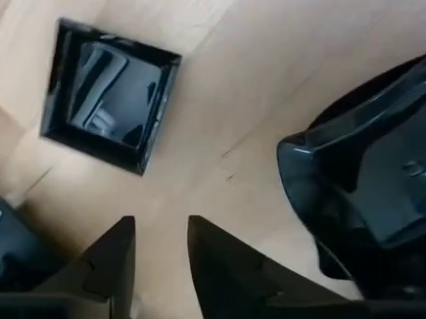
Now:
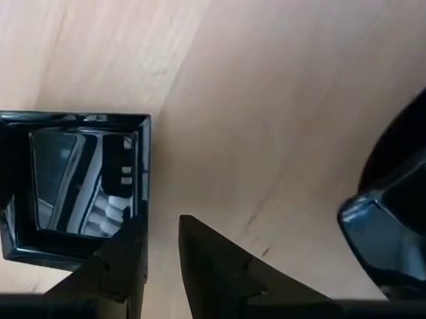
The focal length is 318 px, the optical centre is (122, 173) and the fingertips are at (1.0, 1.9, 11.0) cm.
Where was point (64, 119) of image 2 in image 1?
[113, 40]
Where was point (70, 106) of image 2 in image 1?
[121, 31]
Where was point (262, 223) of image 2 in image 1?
[234, 157]
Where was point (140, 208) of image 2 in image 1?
[152, 125]
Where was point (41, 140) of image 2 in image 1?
[90, 51]
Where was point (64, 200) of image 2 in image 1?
[97, 103]
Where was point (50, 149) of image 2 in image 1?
[94, 60]
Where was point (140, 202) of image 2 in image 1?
[154, 120]
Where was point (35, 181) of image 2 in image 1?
[75, 82]
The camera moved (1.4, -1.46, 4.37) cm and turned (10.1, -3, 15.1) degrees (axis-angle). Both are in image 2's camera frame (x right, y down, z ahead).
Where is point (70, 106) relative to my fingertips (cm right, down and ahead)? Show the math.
Match in image 1: (121, 31)
Lens distortion: small
Corrected for the turn = (121, 31) rotated by (-10.1, 3, -15.1) degrees = (109, 96)
Shift in x = 109 - 70 = 39 px
Pixels from centre = 109 - 122 = -13 px
Depth = (focal length × move right - pixels from centre × move ahead) / shift = (318 × 1.4 - (-13) × 4.37) / 39 = (445.2 - (-56.81)) / 39 = 502.01 / 39 = 12.9 cm
Right of the camera = (x - centre x) × depth / focal length = (70 - 122) × 12.9 / 318 = -2.1 cm
Down from the camera = (y - centre y) × depth / focal length = (106 - 173) × 12.9 / 318 = -2.7 cm
From the fingertips = (right, down, depth) - fingertips = (-2.1, -2.7, 12.9) - (1.0, 1.9, 11.0) = (-3.1, -4.6, 1.9) cm
Between the fingers? no
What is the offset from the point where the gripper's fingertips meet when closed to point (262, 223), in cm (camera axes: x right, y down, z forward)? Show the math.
Match in image 1: (234, 157)
Lens distortion: small
Corrected for the turn = (234, 157) rotated by (-10.1, 3, -15.1) degrees = (252, 181)
Shift in y = 181 - 223 = -42 px
Pixels from centre = 181 - 173 = 8 px
Depth = (focal length × move down - pixels from centre × move ahead) / shift = (318 × (-1.46) - 8 × 4.37) / (-42) = (-464.28 - 34.96) / (-42) = -499.24 / (-42) = 11.9 cm
Right of the camera = (x - centre x) × depth / focal length = (262 - 122) × 11.9 / 318 = 5.2 cm
Down from the camera = (y - centre y) × depth / focal length = (223 - 173) × 11.9 / 318 = 1.9 cm
From the fingertips = (right, down, depth) - fingertips = (5.2, 1.9, 11.9) - (1.0, 1.9, 11.0) = (4.2, 0.0, 0.9) cm
Between the fingers? maybe
